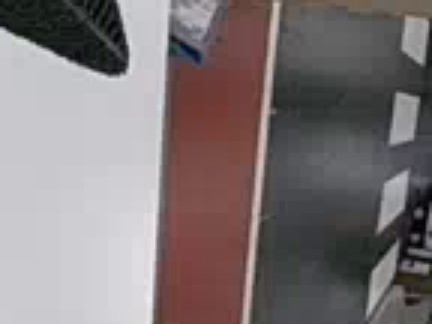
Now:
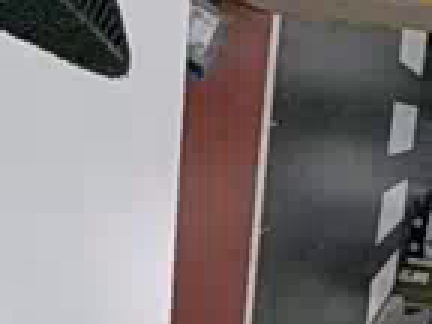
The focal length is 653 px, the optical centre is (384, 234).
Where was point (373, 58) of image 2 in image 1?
[374, 47]
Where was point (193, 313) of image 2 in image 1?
[191, 301]
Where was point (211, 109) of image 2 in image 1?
[210, 96]
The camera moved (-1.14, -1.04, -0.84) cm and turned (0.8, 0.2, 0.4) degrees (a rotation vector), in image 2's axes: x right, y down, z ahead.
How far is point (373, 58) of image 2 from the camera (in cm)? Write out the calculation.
In image 1: (374, 47)
Lens distortion: small
Corrected for the turn = (374, 47) rotated by (-0.8, -0.2, -0.4) degrees = (370, 57)
Shift in x = 370 - 373 = -3 px, too small to triangulate
Depth by eye ≈ 519.8 cm
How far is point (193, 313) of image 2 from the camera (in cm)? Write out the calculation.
In image 1: (191, 301)
Lens distortion: small
Corrected for the turn = (191, 301) rotated by (-0.8, -0.2, -0.4) degrees = (189, 312)
Shift in x = 189 - 193 = -4 px, too small to triangulate
Depth by eye ≈ 269.0 cm
